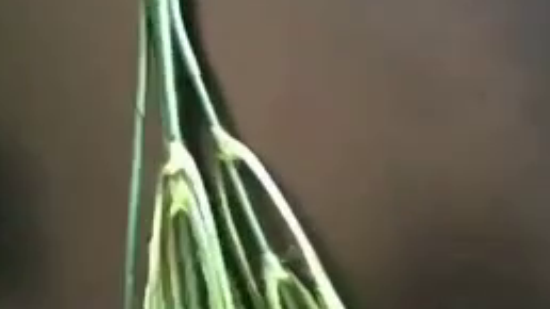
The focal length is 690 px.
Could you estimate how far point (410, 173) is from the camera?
5.25 inches

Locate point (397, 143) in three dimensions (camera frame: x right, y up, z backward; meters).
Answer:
(0.023, 0.002, -0.135)

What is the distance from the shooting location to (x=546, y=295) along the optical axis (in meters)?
0.125

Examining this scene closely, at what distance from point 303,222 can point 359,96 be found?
0.088 ft

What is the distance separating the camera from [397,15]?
5.47 inches

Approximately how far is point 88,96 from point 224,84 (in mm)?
31

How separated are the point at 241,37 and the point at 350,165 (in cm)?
3.5

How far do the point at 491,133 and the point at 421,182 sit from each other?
1.6 cm

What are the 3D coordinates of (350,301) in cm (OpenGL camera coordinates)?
(1.5, -2.8, -13.2)

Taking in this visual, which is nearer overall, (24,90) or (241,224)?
(241,224)

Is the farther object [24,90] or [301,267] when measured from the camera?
[24,90]

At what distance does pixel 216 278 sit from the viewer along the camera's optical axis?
128 millimetres

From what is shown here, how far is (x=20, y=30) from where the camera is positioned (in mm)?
158

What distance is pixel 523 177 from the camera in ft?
0.423

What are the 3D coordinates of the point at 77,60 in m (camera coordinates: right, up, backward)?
(-0.043, 0.020, -0.153)

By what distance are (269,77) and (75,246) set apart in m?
0.054

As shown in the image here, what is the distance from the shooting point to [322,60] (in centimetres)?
14.0

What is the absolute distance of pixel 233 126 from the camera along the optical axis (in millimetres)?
141

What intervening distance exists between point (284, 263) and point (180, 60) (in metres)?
0.047

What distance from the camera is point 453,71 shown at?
0.135 metres
